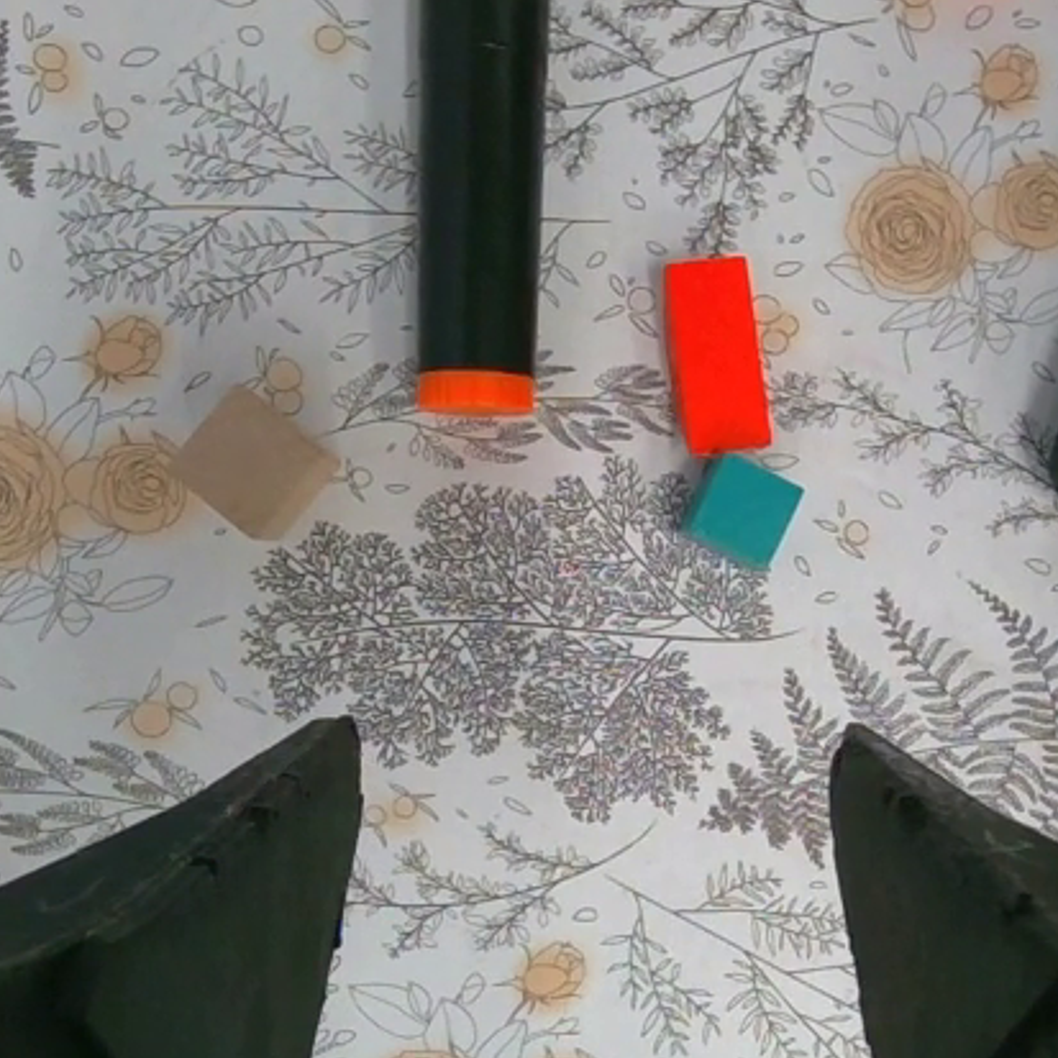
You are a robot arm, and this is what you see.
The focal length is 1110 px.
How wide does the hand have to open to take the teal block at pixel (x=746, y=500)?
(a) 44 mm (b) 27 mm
(b) 27 mm
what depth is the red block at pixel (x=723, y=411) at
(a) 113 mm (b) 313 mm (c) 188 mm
(b) 313 mm
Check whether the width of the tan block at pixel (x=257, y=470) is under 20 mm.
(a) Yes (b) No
(b) No
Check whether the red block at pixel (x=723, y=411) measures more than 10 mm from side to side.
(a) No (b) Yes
(b) Yes
